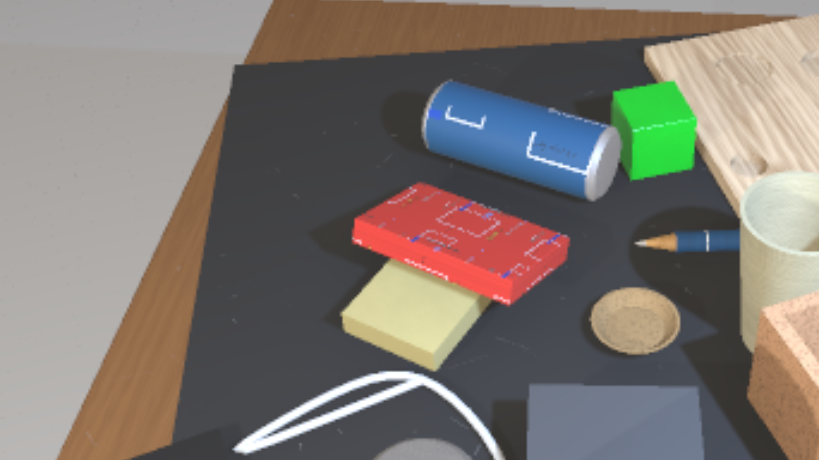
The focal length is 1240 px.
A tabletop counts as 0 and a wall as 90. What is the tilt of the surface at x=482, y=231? 19 degrees.
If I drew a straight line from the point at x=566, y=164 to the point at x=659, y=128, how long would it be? 7.2 centimeters.
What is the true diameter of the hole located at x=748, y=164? 2.5 centimeters.
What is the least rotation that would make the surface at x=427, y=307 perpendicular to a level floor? 90 degrees.
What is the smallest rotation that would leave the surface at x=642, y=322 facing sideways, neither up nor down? 89 degrees.
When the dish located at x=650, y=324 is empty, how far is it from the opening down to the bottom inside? 0.8 centimeters.
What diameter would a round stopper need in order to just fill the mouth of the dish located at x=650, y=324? 5.0 centimeters.
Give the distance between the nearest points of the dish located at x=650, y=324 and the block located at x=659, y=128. 11.4 centimeters.
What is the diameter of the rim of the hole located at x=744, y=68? 4.2 centimeters.
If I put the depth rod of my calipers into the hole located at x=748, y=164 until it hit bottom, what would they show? 0.8 centimeters.
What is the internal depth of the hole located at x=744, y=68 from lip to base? 0.3 centimeters.
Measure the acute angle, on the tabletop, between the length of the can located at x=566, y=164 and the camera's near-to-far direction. 55 degrees.
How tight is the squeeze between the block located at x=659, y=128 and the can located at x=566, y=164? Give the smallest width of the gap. 0.6 centimeters.
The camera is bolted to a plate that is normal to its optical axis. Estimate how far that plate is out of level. 47 degrees.
